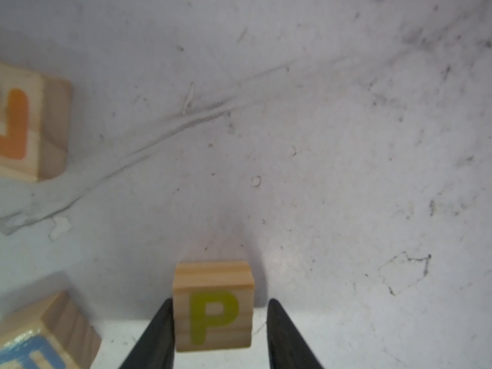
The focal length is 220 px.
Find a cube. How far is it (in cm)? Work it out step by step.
Position in the image: (212, 287)
Edges: (173, 307), (253, 304)
Apparent size = √((253 - 173)² + (307 - 304)²) = 80 px
Actual size ≈ 3.0 cm
Distance from the camera = focal length × actual size / apparent size = 220 × 3.0 / 80 = 8.2 cm
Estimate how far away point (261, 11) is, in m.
0.072
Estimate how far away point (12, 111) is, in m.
0.061
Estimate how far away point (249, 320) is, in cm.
8.4
